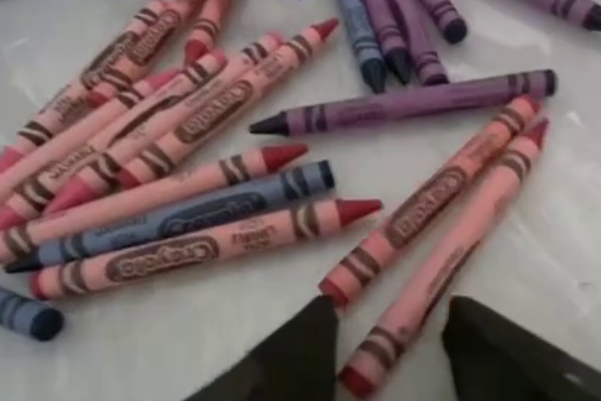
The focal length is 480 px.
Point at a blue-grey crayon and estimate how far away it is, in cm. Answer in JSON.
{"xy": [266, 195], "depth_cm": 11.4}
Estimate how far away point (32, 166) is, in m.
0.12
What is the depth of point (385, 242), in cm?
10.6
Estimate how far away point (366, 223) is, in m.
0.12
